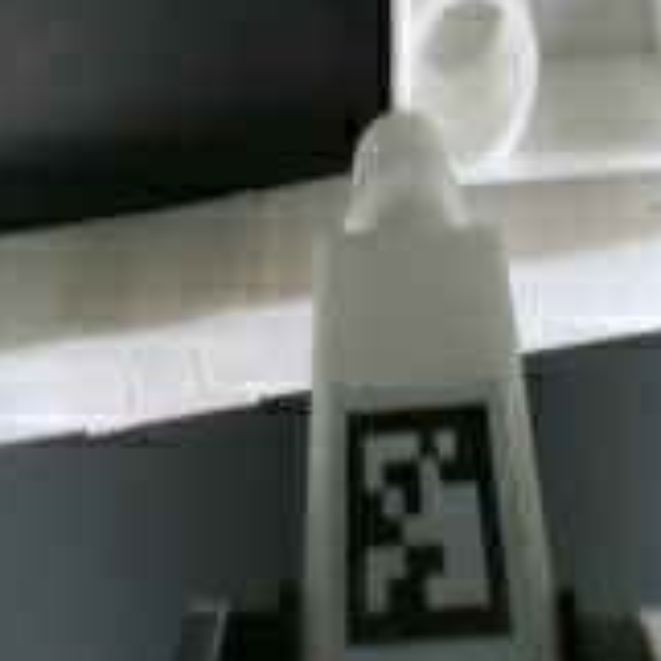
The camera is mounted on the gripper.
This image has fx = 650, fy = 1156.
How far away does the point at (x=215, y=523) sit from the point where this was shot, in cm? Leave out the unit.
26.3
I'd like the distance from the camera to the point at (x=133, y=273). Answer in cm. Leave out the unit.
19.0
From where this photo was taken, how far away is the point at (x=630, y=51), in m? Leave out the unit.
0.173
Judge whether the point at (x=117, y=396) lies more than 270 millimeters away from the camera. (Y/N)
N
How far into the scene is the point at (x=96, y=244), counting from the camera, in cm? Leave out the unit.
19.7
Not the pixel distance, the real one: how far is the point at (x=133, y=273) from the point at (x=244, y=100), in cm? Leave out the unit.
4.2
